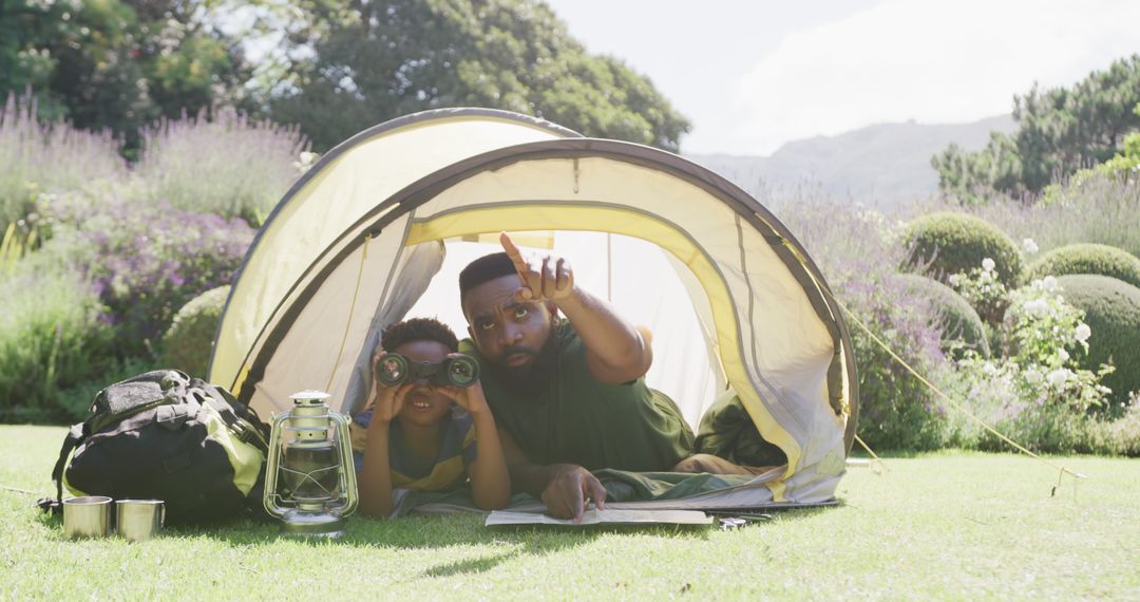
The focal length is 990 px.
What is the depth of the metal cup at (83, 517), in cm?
298.6
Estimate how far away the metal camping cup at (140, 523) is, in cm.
298.4
